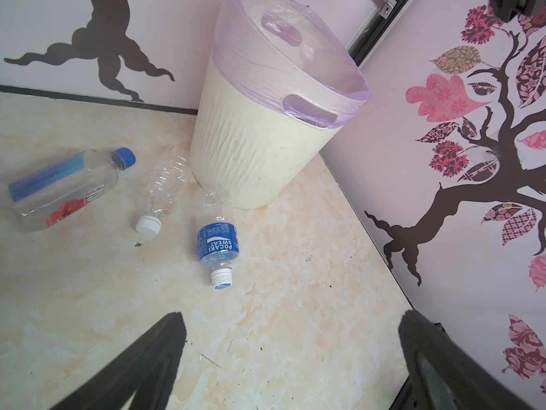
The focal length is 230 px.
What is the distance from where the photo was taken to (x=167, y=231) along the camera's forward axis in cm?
40.4

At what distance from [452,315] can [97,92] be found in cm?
99.0

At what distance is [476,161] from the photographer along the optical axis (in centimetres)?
51.2

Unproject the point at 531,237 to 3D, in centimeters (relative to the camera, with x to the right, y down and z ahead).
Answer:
(56.3, 6.7, 45.8)

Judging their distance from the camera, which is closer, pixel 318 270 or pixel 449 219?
pixel 318 270

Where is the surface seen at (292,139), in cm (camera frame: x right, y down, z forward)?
(3.0, -9.3, 34.4)

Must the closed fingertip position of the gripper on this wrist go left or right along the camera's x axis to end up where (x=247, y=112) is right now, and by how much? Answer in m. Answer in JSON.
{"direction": "left", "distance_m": 0.042}

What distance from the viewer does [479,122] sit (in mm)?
498

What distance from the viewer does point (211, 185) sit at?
459mm

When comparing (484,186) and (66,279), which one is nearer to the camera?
(66,279)

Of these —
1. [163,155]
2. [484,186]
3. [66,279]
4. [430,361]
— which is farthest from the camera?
[484,186]

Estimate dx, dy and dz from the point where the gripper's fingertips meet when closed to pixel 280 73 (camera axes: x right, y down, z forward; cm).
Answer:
(0.3, -19.6, 17.5)

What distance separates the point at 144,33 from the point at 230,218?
1.226ft

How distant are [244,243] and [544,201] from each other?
2.056 feet

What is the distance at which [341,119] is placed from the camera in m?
0.33

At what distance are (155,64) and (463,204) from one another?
2.586 feet

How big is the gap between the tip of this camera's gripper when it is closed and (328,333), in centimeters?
41.3

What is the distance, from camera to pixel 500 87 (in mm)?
462

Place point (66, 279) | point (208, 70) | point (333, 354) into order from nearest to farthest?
point (66, 279) < point (208, 70) < point (333, 354)

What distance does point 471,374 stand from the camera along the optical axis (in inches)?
2.43

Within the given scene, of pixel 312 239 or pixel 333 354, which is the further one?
pixel 312 239

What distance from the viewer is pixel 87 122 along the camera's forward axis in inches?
17.08

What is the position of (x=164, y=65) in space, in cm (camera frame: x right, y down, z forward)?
(-23.5, -28.8, 51.0)

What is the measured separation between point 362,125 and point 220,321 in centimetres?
66.1

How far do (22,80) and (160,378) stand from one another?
580mm

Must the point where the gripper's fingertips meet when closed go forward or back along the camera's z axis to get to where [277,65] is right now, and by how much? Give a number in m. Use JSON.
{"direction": "forward", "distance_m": 0.170}

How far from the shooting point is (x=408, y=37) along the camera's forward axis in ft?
1.92
